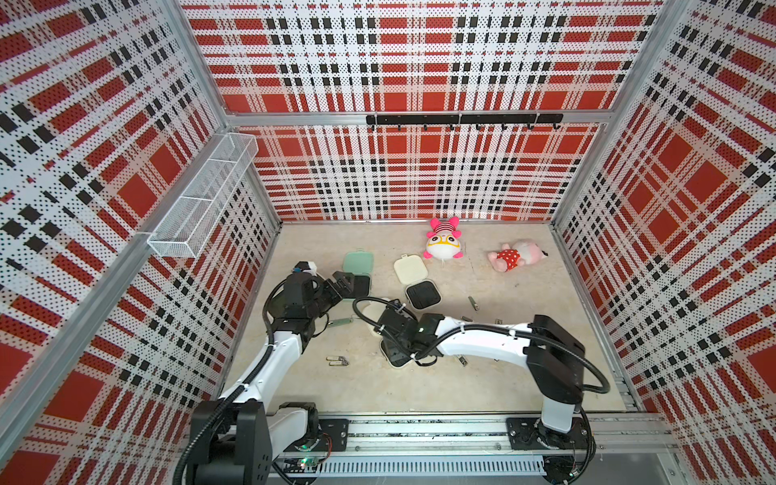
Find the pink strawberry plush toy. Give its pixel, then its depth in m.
(507, 259), 1.036 m
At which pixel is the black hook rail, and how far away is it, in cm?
(424, 120), 90.0 cm
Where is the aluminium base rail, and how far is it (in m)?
(357, 449), 0.734 m
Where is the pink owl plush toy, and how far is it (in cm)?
(443, 242), 106.5 cm
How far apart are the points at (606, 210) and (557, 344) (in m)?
0.683
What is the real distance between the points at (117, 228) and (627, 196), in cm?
127.9
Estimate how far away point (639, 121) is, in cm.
84.2
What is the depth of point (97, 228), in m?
0.548
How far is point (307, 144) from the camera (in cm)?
100.2
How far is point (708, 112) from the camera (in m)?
0.648
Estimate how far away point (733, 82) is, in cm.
60.1
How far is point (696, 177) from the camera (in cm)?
68.5
